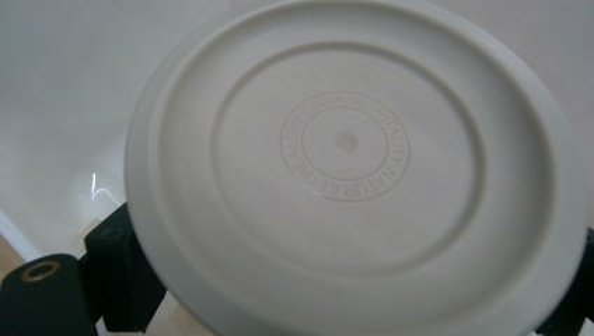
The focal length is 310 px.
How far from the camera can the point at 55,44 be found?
0.112 metres

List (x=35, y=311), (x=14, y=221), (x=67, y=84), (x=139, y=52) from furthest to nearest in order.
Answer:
(x=139, y=52) → (x=67, y=84) → (x=14, y=221) → (x=35, y=311)

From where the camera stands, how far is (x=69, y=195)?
132 millimetres

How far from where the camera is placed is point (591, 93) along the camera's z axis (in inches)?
3.83

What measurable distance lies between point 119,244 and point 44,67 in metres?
0.087

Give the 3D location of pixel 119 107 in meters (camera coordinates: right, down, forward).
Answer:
(-0.083, -0.028, 0.142)

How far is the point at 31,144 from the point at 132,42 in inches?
2.31

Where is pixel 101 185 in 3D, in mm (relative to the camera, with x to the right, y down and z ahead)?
(-91, 8, 141)

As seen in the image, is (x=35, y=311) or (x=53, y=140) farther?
(x=53, y=140)

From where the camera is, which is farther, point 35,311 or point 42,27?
point 42,27

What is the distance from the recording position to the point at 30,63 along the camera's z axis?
0.107 meters

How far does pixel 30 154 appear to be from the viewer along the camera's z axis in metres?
0.114

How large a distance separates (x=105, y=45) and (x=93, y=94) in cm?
2.1

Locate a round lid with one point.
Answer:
(357,174)

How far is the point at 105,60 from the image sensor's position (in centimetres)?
12.9

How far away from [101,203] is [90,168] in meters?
0.017

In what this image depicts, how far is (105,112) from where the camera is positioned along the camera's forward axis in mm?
137

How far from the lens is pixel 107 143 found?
0.469ft
